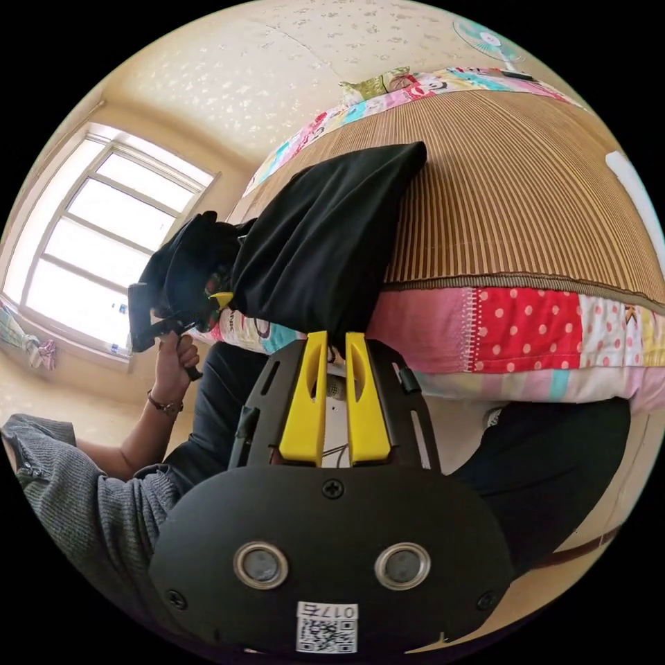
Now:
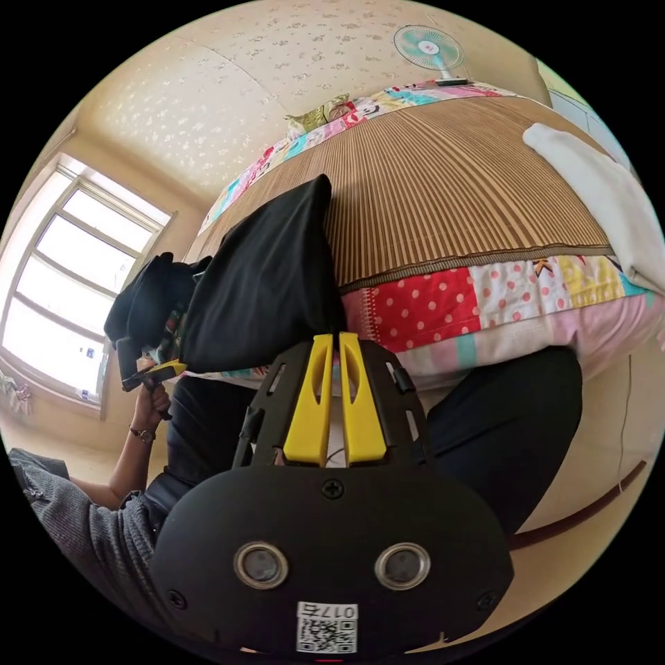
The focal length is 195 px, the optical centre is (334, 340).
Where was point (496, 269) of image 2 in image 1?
[599, 305]
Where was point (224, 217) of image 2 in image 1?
[272, 180]
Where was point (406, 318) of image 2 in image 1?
[513, 337]
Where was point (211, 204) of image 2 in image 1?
[257, 166]
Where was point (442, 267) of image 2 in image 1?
[557, 287]
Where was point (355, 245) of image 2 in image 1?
[455, 231]
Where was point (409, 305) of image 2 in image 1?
[519, 322]
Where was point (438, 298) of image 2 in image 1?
[549, 323]
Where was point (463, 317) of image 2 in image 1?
[567, 350]
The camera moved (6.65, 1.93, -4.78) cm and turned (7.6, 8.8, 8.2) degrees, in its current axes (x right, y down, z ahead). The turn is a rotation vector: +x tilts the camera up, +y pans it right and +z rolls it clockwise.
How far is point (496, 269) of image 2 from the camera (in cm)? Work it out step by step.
Same point in image 1: (599, 305)
Lens distortion: too large to triangulate
Depth by eye ≈ 16.6 cm
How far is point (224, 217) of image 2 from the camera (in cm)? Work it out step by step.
Same point in image 1: (272, 180)
Lens distortion: too large to triangulate
Depth by eye ≈ 84.7 cm
